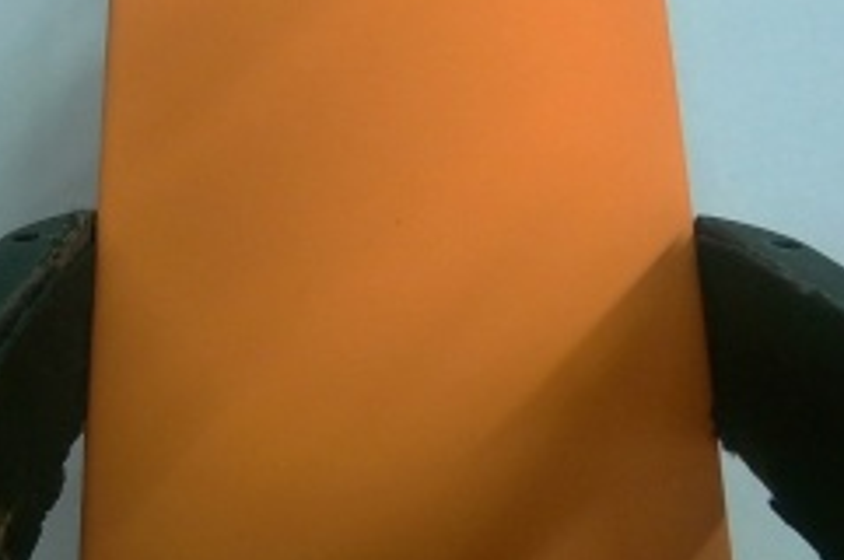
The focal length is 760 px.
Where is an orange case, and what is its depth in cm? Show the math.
Pixel: (404, 449)
Edge pixels: (103, 210), (688, 210)
Span in pixels = 688 − 103 = 585 px
Actual span ≈ 6.7 cm
Depth = focal length × actual span ÷ span in pixels = 760 × 6.7 ÷ 585 = 8.7 cm
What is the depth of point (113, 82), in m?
0.09
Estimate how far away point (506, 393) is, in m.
0.08
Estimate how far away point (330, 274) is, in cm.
8.5
